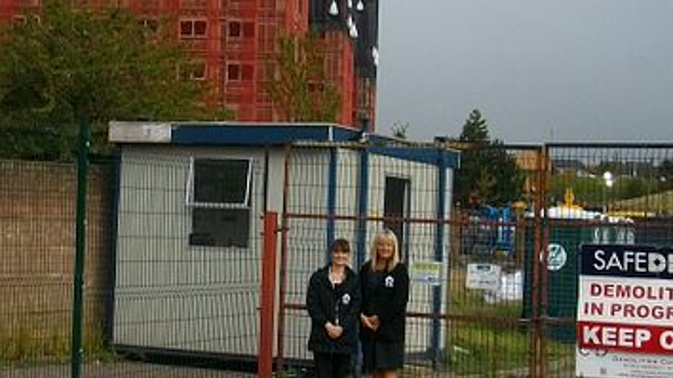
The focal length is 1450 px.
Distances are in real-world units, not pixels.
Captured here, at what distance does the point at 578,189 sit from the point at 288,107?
3357cm

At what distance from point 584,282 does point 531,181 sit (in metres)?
1.11

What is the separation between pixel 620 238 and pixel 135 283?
5659 millimetres

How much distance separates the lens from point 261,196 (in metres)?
16.9

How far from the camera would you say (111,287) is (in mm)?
17503

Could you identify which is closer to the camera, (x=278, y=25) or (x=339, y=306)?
(x=339, y=306)

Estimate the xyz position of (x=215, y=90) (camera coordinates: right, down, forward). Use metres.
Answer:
(-5.22, -4.27, 62.61)

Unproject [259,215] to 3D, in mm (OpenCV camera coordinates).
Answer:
(-896, 309, 16841)

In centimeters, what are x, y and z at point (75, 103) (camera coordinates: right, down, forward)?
(-511, -168, 2817)

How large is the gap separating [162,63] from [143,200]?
14.8 metres

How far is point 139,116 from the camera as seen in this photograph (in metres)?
28.4

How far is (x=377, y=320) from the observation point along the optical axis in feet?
43.5

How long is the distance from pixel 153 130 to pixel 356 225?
8.78 ft

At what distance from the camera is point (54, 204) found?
1726 cm

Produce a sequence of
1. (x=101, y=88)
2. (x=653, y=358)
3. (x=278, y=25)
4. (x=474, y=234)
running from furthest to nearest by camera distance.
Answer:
(x=278, y=25) → (x=101, y=88) → (x=474, y=234) → (x=653, y=358)

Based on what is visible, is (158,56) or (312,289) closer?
(312,289)

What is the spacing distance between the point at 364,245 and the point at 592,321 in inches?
160

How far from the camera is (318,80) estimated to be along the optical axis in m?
47.6

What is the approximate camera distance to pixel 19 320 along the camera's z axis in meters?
14.4

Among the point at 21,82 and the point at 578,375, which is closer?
the point at 578,375

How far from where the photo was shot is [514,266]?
1645cm

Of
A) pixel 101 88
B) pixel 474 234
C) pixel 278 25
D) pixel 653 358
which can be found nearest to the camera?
pixel 653 358

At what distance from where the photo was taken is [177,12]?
71.9 m
